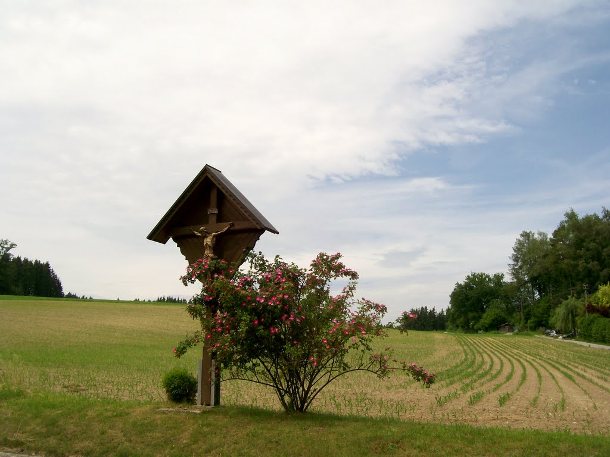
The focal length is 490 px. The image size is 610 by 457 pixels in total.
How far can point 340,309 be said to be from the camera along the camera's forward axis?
8820 mm

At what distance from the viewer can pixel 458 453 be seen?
6543 mm

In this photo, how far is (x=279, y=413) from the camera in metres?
9.01

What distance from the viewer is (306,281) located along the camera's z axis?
898 cm

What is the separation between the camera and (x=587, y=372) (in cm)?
2259

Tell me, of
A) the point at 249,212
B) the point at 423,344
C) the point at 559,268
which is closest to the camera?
the point at 249,212

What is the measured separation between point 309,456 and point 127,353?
2308 cm

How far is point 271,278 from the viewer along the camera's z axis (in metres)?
8.63

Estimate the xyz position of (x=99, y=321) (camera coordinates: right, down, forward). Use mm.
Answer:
(-21012, 9457, 49625)

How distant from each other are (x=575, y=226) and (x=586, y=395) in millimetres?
68321

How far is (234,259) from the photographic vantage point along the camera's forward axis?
9742 millimetres

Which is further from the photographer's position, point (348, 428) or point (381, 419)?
point (381, 419)

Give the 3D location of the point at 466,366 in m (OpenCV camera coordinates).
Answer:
(8.73, 7.48, 26.23)

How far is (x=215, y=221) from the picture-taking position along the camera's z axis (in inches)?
400

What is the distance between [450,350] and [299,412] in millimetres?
35219

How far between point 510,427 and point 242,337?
5324 mm

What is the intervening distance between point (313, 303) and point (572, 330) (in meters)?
69.3

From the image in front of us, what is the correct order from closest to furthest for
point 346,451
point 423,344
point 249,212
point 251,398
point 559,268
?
point 346,451 → point 249,212 → point 251,398 → point 423,344 → point 559,268

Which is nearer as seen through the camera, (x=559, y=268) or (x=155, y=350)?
(x=155, y=350)

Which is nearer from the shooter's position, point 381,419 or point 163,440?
point 163,440

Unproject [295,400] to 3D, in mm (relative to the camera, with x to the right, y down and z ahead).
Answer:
(-183, 3207, 9070)

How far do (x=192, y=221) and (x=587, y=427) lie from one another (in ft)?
30.0

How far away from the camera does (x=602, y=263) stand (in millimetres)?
71750
